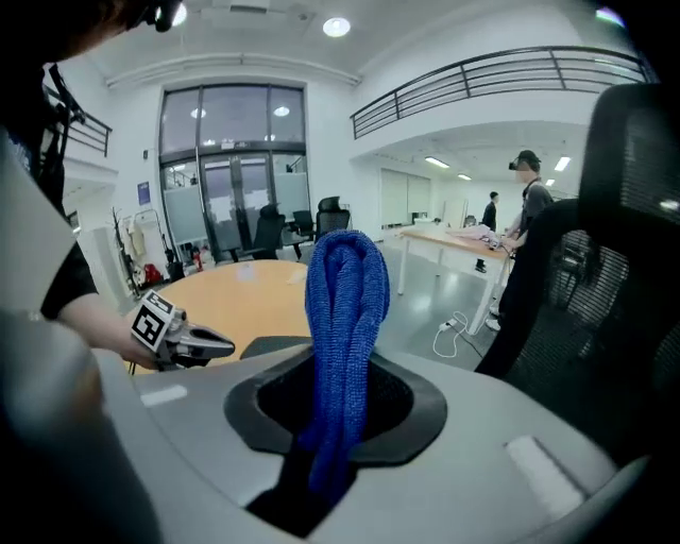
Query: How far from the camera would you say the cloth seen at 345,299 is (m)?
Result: 0.09
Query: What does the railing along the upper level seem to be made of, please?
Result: The railing seems to be made of dark-painted metal.
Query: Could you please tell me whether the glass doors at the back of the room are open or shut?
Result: Shut
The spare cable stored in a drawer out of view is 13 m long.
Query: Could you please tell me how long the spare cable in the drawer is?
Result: The spare cable in the drawer is 13 m long.
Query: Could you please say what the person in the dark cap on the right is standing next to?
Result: A table
